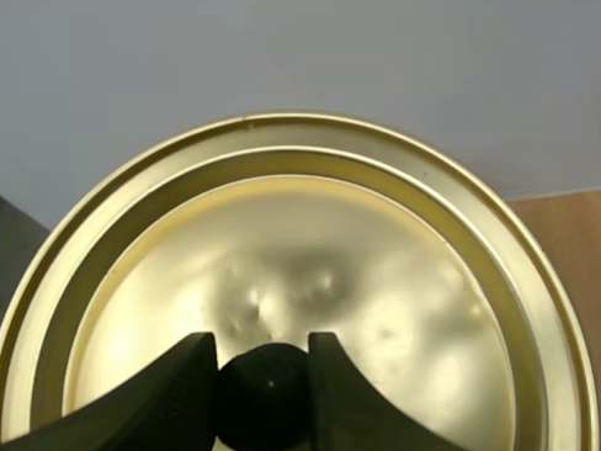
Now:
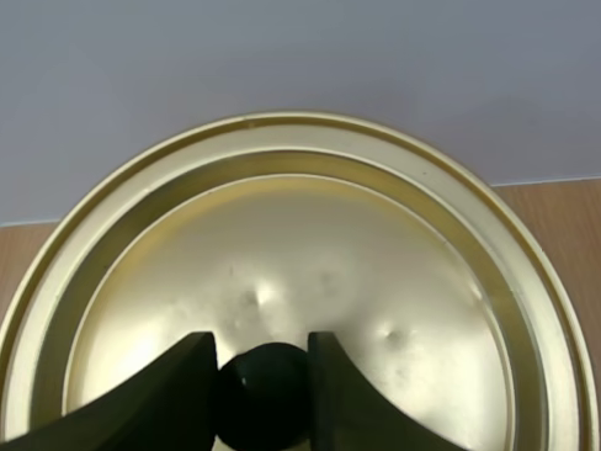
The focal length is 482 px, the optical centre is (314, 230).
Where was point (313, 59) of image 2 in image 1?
[404, 123]
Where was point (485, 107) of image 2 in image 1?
[502, 146]
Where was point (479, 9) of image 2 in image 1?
[485, 93]
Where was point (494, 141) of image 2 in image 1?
[513, 168]
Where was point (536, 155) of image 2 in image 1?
[544, 178]
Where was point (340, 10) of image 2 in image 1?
[417, 97]
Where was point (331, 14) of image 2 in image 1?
[413, 99]
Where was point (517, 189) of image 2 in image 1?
[537, 202]
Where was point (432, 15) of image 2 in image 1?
[462, 97]
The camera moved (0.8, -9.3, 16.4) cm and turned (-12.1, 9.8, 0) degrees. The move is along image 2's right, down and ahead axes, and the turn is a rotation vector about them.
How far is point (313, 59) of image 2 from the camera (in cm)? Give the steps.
Match in image 1: (404, 123)
Lens distortion: small
Without the rotation = (404, 123) rotated by (12.1, -9.8, 0) degrees = (324, 12)
Disparity in y = 12 - 59 = -47 px
Pixels from centre = 12 - 230 = -218 px
Depth = (focal length * move down - pixels from centre * move ahead) / disparity = (482 * (-9.3) - (-218) * 16.4) / (-47) = (-4482.6 - (-3575.2)) / (-47) = -907.4 / (-47) = 19.3 cm
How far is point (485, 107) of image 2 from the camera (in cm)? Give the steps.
Match in image 1: (502, 146)
Lens distortion: small
Without the rotation = (502, 146) rotated by (12.1, -9.8, 0) degrees = (420, 43)
Disparity in x = 420 - 485 = -65 px
Pixels from centre = 420 - 314 = 106 px
Depth = (focal length * move right - pixels from centre * move ahead) / disparity = (482 * 0.8 - 106 * 16.4) / (-65) = (385.6 - 1738.4) / (-65) = -1352.8 / (-65) = 20.8 cm
